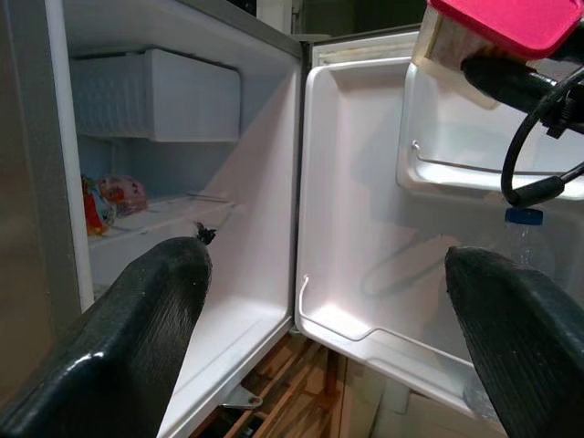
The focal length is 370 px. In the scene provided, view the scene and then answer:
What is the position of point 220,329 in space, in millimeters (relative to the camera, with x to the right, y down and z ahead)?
(-114, 161, 556)

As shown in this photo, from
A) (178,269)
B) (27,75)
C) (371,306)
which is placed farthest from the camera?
(371,306)

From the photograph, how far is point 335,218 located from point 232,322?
229 mm

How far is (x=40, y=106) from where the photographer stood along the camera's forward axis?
0.226 m

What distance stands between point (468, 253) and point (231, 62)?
1.605 ft

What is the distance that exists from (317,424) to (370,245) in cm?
43.8

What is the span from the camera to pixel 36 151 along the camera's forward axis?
0.227 m

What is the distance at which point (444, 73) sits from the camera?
316 millimetres

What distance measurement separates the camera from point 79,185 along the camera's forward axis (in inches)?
10.15

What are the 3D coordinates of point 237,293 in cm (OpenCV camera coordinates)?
(-10.1, 12.2, 63.7)

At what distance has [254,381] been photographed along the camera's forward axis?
50.9cm

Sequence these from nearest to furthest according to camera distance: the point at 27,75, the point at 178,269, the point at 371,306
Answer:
the point at 178,269, the point at 27,75, the point at 371,306

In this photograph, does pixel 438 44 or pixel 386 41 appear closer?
pixel 438 44

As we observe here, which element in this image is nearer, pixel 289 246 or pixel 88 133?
pixel 88 133

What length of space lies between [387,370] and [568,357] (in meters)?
0.470

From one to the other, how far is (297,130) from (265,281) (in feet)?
0.821

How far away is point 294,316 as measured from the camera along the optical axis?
62.0 cm

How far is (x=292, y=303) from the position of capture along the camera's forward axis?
0.611 metres

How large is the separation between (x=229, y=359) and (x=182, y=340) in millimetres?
441

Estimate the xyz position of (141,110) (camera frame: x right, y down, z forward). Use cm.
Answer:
(-18.2, -13.2, 43.1)

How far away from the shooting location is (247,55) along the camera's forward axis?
0.470m

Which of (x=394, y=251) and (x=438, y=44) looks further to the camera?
(x=394, y=251)

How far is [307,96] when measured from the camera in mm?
504
